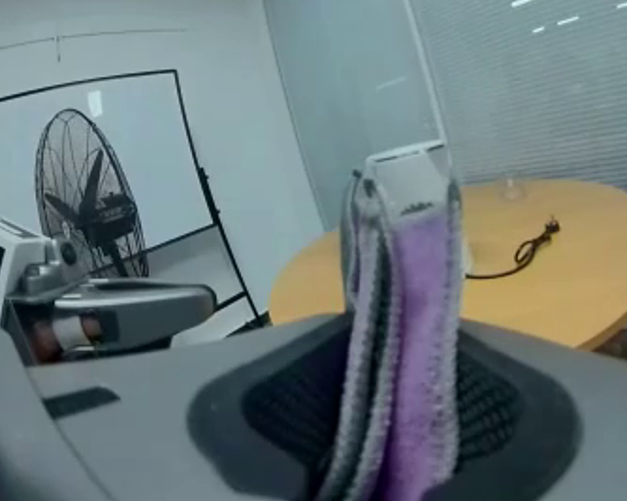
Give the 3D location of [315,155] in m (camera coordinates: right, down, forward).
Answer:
(-0.004, -0.623, 1.840)

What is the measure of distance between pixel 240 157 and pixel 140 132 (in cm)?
65.1

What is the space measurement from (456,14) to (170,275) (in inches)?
79.32

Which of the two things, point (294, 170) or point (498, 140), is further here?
point (294, 170)

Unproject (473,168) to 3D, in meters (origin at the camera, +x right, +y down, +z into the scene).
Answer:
(0.683, -0.332, 1.053)

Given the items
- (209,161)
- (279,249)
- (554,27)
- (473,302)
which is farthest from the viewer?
(279,249)

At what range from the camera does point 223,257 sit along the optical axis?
1.866 meters

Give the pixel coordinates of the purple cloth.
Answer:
(409,330)

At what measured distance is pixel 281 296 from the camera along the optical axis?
728 millimetres

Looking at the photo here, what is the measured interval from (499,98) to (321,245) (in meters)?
0.896

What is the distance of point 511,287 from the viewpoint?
16.21 inches

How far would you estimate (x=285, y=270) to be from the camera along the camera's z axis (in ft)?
2.959

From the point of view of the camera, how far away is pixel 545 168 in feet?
2.667

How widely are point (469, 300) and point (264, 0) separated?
7.528 feet

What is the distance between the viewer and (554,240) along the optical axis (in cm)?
45.7

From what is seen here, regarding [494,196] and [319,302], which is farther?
[494,196]

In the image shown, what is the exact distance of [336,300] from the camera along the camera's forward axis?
620mm

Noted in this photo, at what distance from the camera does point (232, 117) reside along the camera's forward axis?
1.797 m
